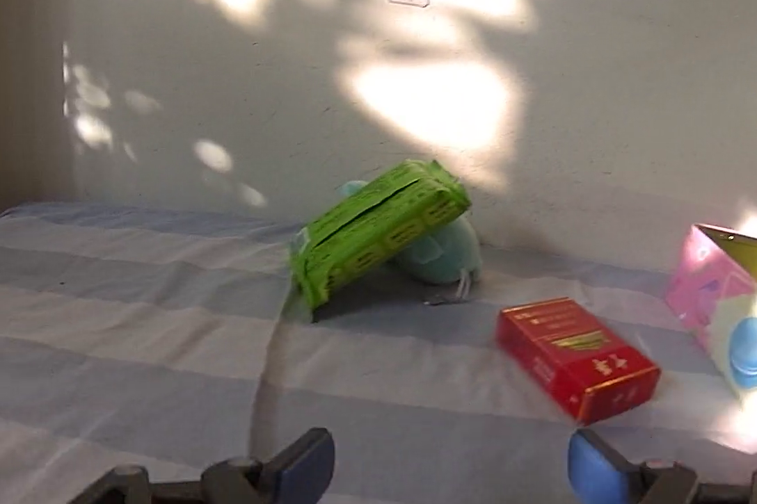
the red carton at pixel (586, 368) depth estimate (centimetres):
26.2
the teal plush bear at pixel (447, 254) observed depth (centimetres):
34.3
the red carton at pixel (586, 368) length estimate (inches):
3.6
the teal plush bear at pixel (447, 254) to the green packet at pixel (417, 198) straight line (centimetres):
5.2
